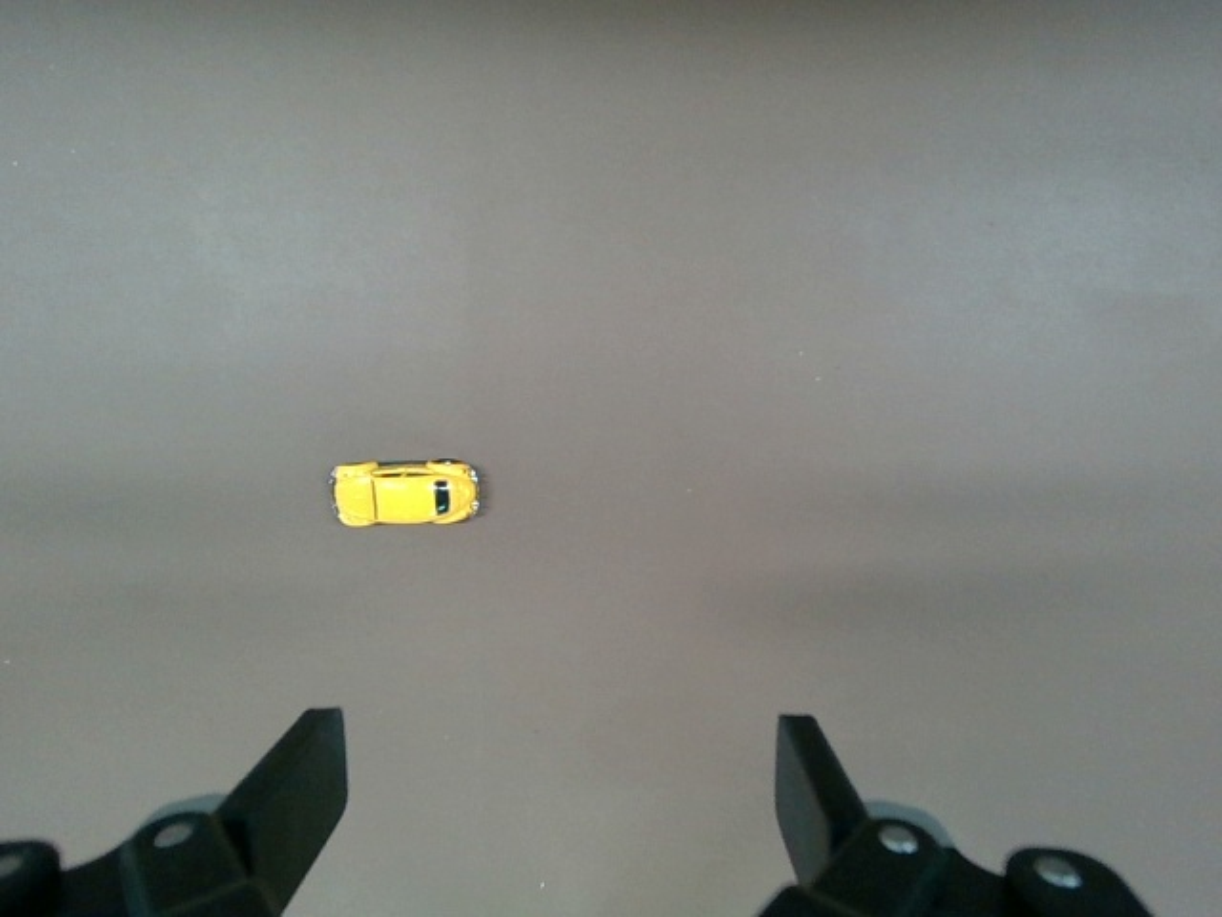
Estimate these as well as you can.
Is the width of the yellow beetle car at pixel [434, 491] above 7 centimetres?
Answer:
No.
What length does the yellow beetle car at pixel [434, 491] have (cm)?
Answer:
About 11 centimetres.
